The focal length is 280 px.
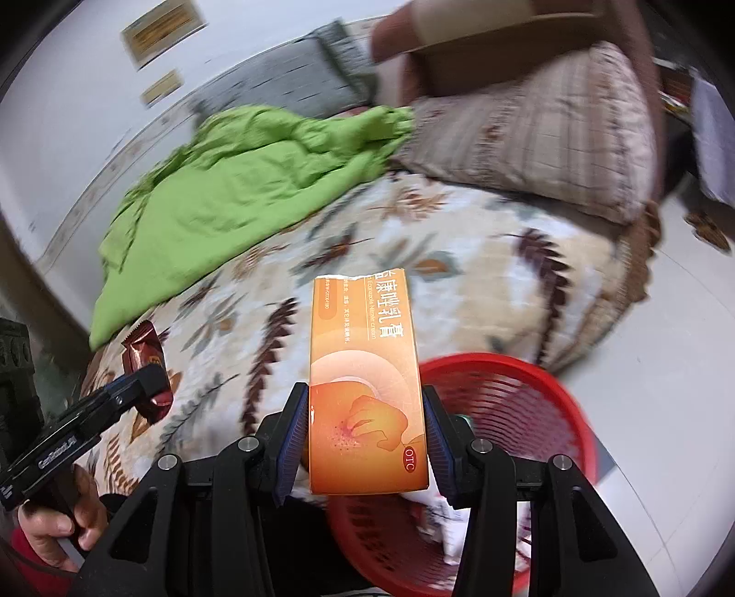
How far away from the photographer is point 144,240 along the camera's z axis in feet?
2.202

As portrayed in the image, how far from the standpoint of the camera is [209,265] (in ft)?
2.211

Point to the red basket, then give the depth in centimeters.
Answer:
(528,400), 21.3 centimeters

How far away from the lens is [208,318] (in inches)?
19.92

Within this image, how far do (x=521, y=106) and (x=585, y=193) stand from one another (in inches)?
9.25

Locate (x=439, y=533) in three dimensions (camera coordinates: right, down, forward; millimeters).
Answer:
(75, 212, 209)

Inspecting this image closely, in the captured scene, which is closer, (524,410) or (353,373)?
(353,373)

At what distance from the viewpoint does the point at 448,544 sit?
19.3 cm

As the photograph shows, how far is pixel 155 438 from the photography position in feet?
1.044

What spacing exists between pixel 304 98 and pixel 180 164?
0.523 metres

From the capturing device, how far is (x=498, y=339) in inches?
10.45

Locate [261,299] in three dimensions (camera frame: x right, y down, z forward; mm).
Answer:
(-174, -32, 464)

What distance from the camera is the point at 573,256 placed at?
272 millimetres

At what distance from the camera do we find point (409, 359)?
114 mm

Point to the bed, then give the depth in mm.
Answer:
(460, 239), 363 mm

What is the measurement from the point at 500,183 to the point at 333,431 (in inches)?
18.01

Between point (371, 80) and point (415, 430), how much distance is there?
42.40 inches

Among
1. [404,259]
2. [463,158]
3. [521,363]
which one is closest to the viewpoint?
[521,363]

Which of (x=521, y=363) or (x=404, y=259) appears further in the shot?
(x=404, y=259)

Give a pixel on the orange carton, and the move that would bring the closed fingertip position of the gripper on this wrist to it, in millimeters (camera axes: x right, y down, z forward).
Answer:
(365,381), offset (0, -11, -18)
